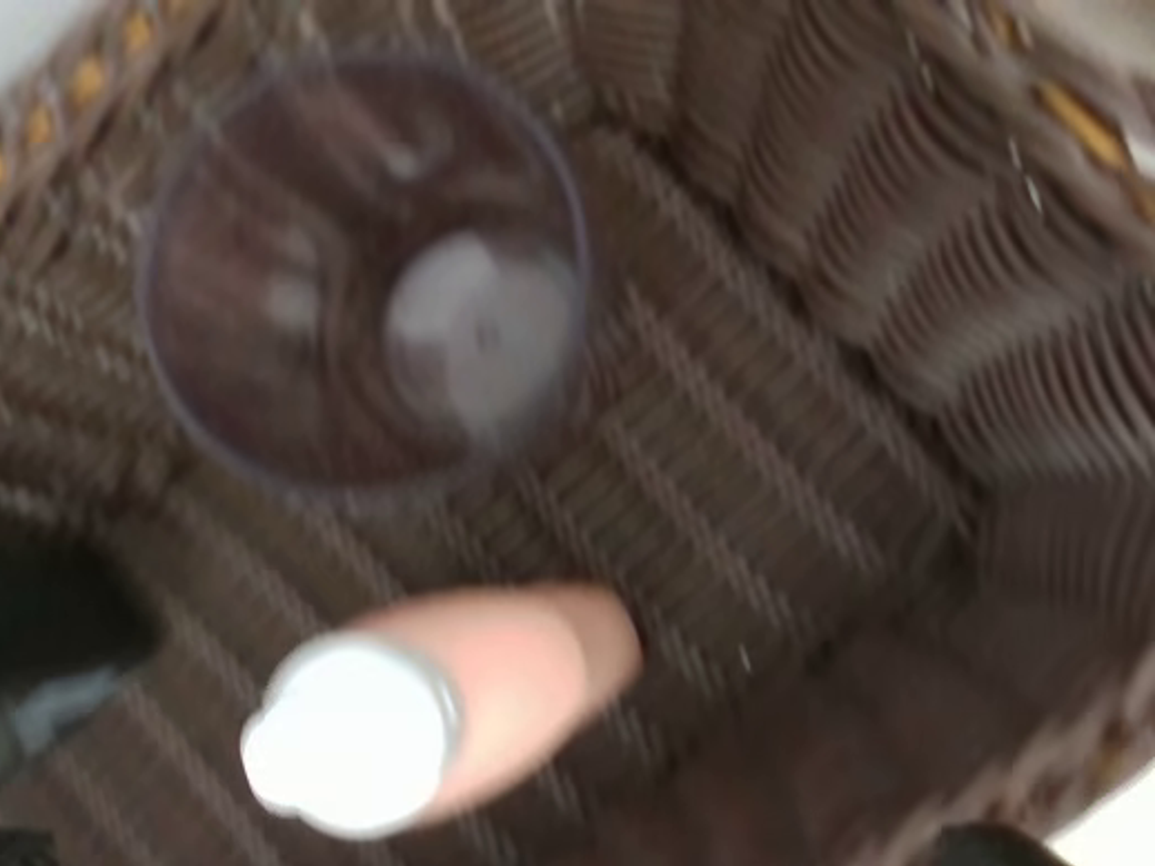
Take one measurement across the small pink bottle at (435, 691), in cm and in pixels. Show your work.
Real size ≈ 3.3 cm
Edge pixels: (402, 605), (478, 800)
Size in pixels = √((478 - 402)² + (800 - 605)²) = 209 px
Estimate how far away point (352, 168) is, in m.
0.264
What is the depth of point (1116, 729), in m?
0.187
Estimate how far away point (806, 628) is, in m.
0.281
